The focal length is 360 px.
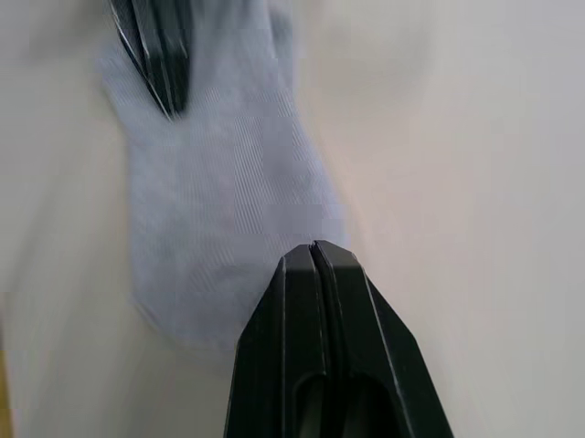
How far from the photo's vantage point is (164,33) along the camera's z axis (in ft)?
0.457

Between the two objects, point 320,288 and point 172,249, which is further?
point 172,249

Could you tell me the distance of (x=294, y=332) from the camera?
61 millimetres

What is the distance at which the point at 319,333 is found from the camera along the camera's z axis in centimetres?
6.1

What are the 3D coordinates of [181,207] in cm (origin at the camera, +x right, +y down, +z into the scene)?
(-3.8, -0.3, 12.1)

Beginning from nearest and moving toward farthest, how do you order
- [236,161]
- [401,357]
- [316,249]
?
[401,357] < [316,249] < [236,161]

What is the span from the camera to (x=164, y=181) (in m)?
0.129

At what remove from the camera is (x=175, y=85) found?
139 millimetres

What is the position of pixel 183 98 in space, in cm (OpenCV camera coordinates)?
(-4.3, -4.7, 14.0)

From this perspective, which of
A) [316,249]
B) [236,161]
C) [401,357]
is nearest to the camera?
[401,357]

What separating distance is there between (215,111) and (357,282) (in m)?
0.098

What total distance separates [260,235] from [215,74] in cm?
7.5

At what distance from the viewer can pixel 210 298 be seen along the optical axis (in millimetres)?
104

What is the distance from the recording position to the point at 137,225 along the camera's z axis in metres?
0.119

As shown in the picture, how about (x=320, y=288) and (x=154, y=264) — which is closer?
(x=320, y=288)

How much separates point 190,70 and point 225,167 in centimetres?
4.8

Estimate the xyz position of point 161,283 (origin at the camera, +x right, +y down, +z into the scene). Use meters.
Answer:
(-0.040, 0.020, 0.108)

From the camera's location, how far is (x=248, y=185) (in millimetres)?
122

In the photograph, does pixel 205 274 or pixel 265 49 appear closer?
pixel 205 274

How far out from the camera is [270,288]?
2.85 inches

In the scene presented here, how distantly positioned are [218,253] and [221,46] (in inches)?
3.62

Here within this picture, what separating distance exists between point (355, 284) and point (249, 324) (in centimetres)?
2.2

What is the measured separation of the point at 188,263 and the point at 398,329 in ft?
0.227
